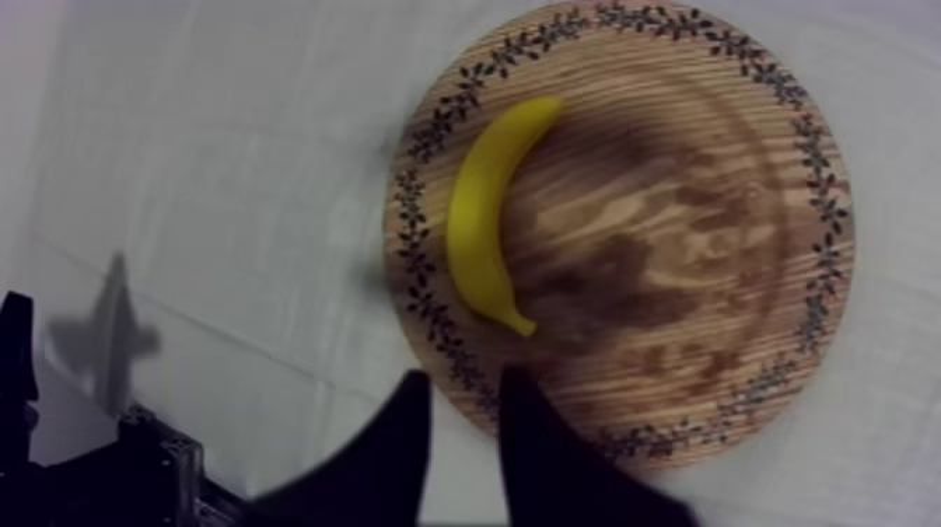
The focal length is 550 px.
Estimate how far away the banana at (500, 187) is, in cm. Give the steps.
Real size ≈ 12.8 cm
Edge pixels: (486, 315), (510, 108)
Size in the image = √((510 − 486)² + (315 − 108)²) = 208 px
Depth = focal length × real size / size in the image = 550 × 12.8 / 208 = 33.8 cm
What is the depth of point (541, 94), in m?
0.337
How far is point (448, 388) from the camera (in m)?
0.355
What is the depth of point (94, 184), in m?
0.454
